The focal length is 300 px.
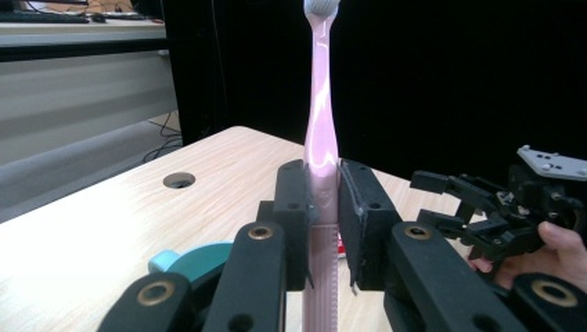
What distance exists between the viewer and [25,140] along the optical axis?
1.15 m

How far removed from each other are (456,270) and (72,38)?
3.923 feet

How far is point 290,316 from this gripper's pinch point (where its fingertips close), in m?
0.23

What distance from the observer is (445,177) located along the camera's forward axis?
0.36m

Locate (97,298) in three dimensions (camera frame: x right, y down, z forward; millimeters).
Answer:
(-189, 129, 289)

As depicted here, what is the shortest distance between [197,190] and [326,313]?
400mm

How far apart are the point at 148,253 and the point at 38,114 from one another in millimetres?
1191

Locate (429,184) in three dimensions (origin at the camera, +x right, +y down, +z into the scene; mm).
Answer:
(167, 23, 362)

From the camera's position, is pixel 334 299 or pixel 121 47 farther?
pixel 121 47

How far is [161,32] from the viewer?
1226 millimetres

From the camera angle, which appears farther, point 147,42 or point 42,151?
point 42,151

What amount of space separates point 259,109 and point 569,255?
1.29 m

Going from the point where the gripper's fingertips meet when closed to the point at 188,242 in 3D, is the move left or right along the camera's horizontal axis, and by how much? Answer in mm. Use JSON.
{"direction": "left", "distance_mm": 136}

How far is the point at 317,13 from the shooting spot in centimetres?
11.2

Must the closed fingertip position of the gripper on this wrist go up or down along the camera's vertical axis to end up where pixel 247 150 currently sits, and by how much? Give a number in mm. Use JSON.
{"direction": "up", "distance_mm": 37}

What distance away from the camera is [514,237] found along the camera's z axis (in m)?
0.27

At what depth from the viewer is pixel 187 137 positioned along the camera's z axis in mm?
1425

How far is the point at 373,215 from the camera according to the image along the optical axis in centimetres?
7.2

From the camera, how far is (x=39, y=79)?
1.12 m

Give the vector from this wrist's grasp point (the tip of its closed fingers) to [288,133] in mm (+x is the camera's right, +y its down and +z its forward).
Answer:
(-27, -155, 1278)

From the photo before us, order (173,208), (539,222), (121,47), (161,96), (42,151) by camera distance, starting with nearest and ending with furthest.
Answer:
1. (539,222)
2. (173,208)
3. (121,47)
4. (42,151)
5. (161,96)

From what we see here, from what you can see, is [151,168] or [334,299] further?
[151,168]

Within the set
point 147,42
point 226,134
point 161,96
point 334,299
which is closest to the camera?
point 334,299

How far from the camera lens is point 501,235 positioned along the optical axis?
0.902ft

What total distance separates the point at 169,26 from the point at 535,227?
4.061 feet

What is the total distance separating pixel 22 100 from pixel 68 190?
0.44 metres

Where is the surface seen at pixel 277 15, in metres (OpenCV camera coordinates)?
(-0.060, -0.619, 1.233)
